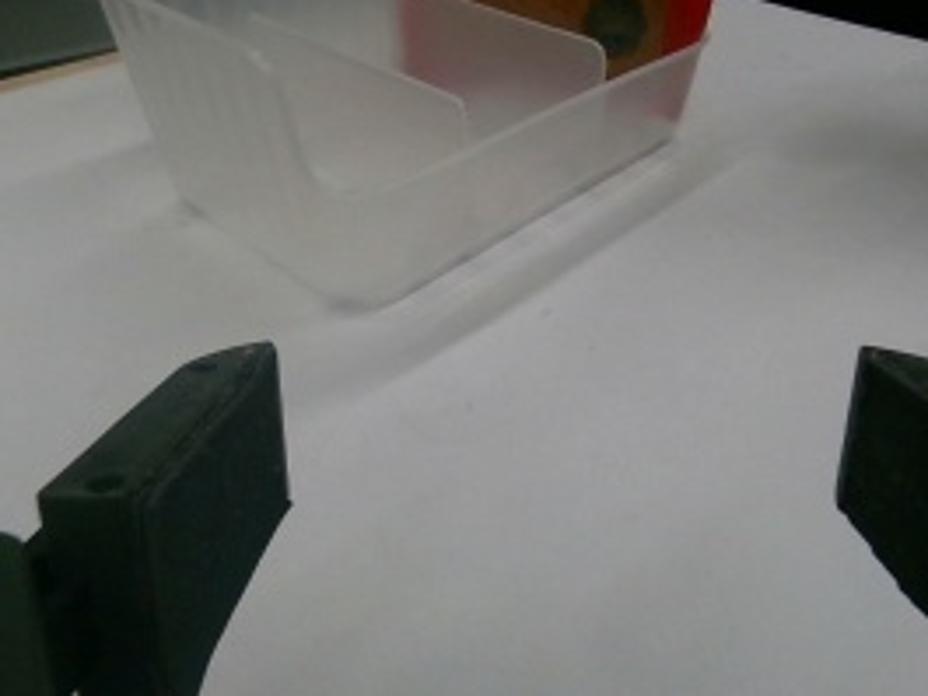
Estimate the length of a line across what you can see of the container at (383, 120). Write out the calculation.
Real size ≈ 18.2 cm
Edge pixels: (107, 16), (571, 195)
Size in pixels = sqrt((571 - 107)^2 + (195 - 16)^2) = 497 px
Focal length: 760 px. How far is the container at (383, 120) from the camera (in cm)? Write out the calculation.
Distance from the camera = focal length * real size / size in pixels = 760 * 18.2 / 497 = 27.8 cm
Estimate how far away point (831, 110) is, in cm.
41.2
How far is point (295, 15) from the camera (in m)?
0.329
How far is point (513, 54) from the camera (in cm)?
31.9
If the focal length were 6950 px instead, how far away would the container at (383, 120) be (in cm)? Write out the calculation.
Distance from the camera = focal length * real size / size in pixels = 6950 * 18.2 / 497 = 254.5 cm
